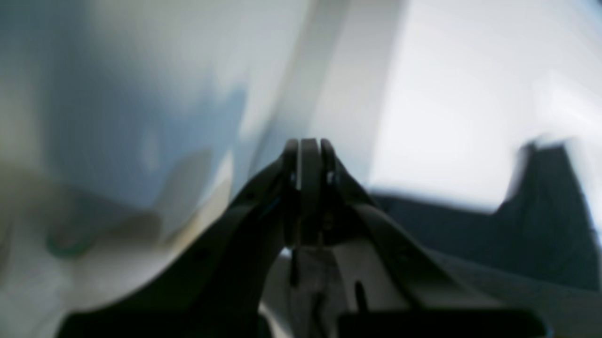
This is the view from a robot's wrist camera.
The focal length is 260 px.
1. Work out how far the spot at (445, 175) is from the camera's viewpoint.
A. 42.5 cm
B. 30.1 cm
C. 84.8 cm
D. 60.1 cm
A.
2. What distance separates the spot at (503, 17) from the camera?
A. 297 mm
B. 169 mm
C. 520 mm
C.
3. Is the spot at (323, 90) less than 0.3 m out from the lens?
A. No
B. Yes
A.
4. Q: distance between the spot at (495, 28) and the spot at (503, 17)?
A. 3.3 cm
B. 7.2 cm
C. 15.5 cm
A.
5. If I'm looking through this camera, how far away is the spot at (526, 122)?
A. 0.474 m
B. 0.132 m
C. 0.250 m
A.
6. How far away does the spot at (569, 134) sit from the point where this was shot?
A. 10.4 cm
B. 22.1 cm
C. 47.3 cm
C.
